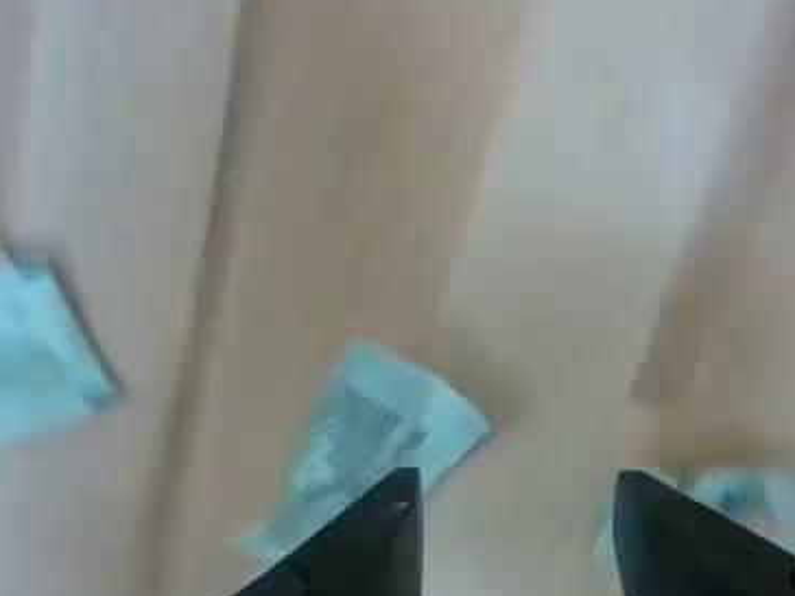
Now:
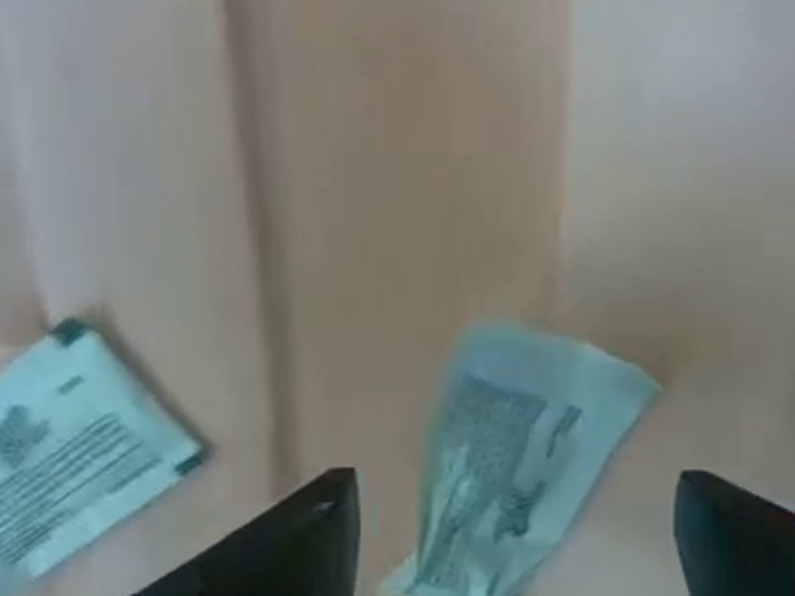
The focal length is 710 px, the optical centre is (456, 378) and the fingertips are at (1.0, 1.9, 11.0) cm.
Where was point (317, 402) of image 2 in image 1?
[221, 374]
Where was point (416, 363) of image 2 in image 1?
[307, 362]
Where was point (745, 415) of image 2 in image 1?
[549, 467]
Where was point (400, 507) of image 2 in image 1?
[268, 474]
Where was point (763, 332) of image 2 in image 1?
[575, 408]
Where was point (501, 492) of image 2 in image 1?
[351, 481]
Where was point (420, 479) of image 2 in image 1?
[289, 454]
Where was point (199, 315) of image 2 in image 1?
[140, 277]
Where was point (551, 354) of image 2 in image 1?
[414, 383]
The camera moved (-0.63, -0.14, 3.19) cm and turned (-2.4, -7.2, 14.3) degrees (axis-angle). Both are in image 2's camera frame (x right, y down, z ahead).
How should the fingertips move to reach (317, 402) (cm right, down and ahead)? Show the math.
Same point in image 1: (221, 374)
Lens distortion: small, but the parallax is too slight for a reliable depth
Depth by eye ≈ 12.5 cm
Right of the camera = (x - centre x) · depth / focal length = (317 - 456) · 12.5 / 710 = -2.4 cm
Down from the camera = (y - centre y) · depth / focal length = (402 - 378) · 12.5 / 710 = 0.4 cm
From the fingertips = (right, down, depth) - fingertips = (-2.4, 0.4, 12.5) - (1.0, 1.9, 11.0) = (-3.4, -1.5, 1.5) cm
If I closed now, would that point be between the fingertips? no
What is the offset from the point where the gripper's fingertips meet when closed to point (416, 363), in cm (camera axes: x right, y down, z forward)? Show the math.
Same point in image 1: (307, 362)
Lens distortion: small
Corrected for the turn = (307, 362) rotated by (2.4, 7.2, -14.3) degrees = (394, 359)
Disparity in x = 394 - 416 = -22 px
Pixels from centre = 394 - 456 = -62 px
Depth = (focal length · move right - pixels from centre · move ahead) / disparity = (710 · (-0.63) - (-62) · 3.19) / (-22) = (-447.3 - (-197.78)) / (-22) = -249.52 / (-22) = 11.3 cm
Right of the camera = (x - centre x) · depth / focal length = (416 - 456) · 11.3 / 710 = -0.6 cm
Down from the camera = (y - centre y) · depth / focal length = (363 - 378) · 11.3 / 710 = -0.2 cm
From the fingertips = (right, down, depth) - fingertips = (-0.6, -0.2, 11.3) - (1.0, 1.9, 11.0) = (-1.6, -2.1, 0.3) cm
If I closed now, would that point be between the fingertips? no
